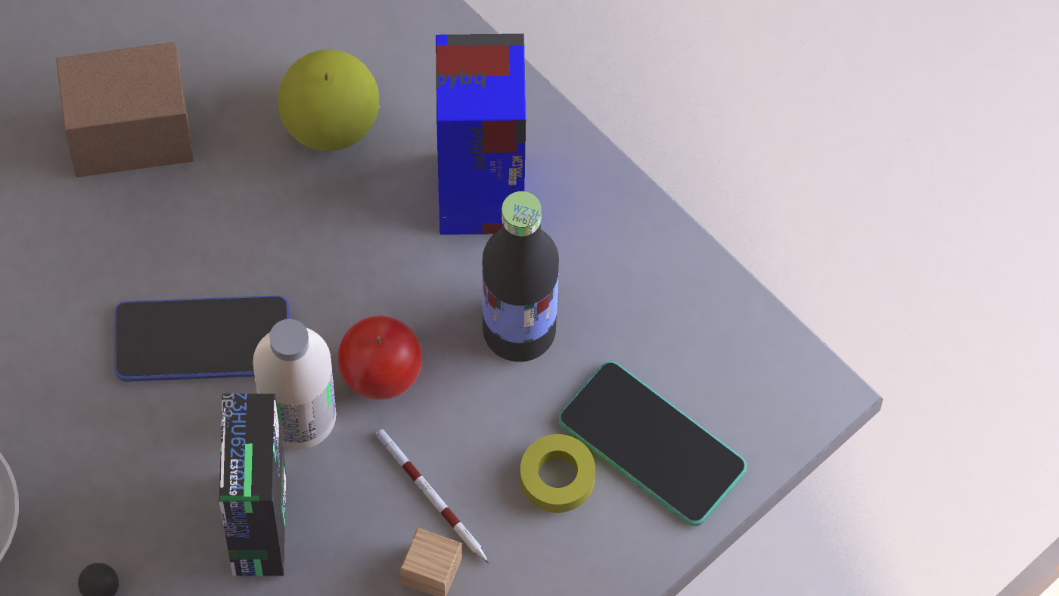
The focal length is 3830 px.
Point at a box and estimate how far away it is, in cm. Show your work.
Pixel: (124, 109)
Edge pixels: (63, 118), (184, 101)
Apparent span = √((184 - 63)² + (118 - 101)²) = 122 px
Physical span ≈ 9.8 cm
Distance from the camera = focal length · physical span / apparent span = 3830 · 9.8 / 122 = 307.7 cm
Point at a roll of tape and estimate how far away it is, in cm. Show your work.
Pixel: (565, 452)
Edge pixels: (557, 434), (557, 512)
Apparent span = 512 - 434 = 78 px
Physical span ≈ 6.4 cm
Distance from the camera = focal length · physical span / apparent span = 3830 · 6.4 / 78 = 314.3 cm
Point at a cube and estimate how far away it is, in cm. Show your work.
Pixel: (431, 563)
Edge pixels: (406, 554), (455, 572)
Apparent span = √((455 - 406)² + (572 - 554)²) = 52 px
Physical span ≈ 4.1 cm
Distance from the camera = focal length · physical span / apparent span = 3830 · 4.1 / 52 = 302.0 cm
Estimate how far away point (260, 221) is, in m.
3.16
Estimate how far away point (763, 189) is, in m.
4.04
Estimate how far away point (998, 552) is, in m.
3.88
